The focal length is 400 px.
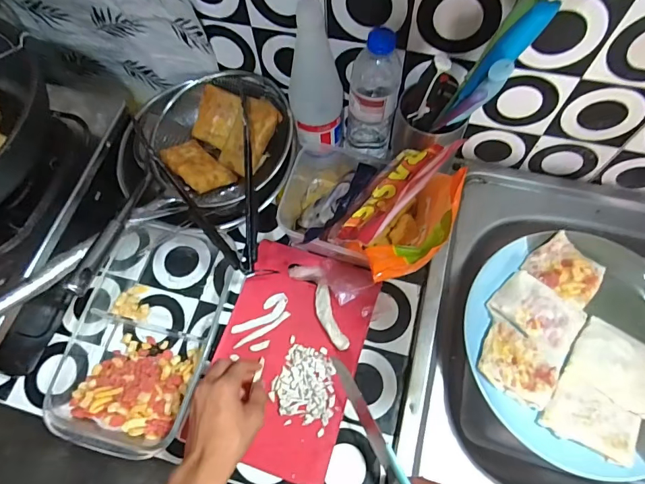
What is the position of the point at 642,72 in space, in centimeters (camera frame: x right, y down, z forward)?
(34.1, -18.1, 42.9)

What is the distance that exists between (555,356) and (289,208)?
0.394 metres

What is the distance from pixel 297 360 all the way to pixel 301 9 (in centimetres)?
41.5

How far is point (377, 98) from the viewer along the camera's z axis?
0.484 metres

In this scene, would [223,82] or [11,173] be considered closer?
[11,173]

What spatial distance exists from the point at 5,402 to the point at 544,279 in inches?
28.17

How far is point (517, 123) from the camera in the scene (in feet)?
1.769

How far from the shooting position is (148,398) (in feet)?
1.635

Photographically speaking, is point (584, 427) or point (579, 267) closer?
point (584, 427)

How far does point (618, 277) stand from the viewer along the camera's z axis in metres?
0.486

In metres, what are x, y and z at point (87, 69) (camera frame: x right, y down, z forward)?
(-0.407, -0.299, 0.696)

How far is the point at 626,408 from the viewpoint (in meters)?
0.438

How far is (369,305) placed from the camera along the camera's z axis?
545mm

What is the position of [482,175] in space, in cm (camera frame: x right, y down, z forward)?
(24.4, -10.1, 61.3)

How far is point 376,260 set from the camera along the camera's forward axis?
0.445 meters

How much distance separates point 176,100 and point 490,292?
1.690 feet

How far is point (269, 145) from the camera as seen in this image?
0.585m

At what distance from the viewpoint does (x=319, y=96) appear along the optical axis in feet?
1.659

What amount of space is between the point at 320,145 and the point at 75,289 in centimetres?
35.5

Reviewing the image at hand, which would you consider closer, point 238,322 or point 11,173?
point 11,173

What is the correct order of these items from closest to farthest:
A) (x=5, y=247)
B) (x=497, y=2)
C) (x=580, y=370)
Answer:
1. (x=497, y=2)
2. (x=580, y=370)
3. (x=5, y=247)

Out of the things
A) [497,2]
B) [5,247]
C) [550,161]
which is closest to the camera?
[497,2]

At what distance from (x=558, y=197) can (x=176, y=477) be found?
0.619 m
